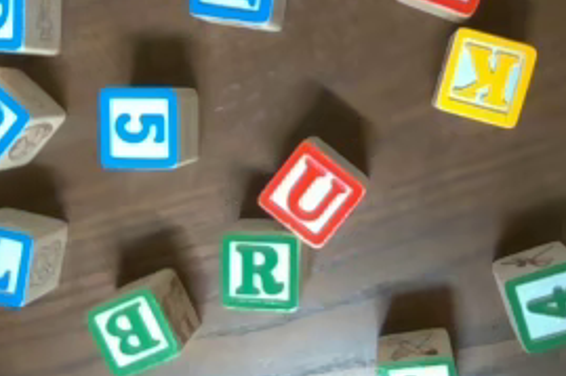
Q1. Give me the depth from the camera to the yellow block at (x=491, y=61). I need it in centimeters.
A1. Around 24.5 cm.

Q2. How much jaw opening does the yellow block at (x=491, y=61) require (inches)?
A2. Around 1.2 in.

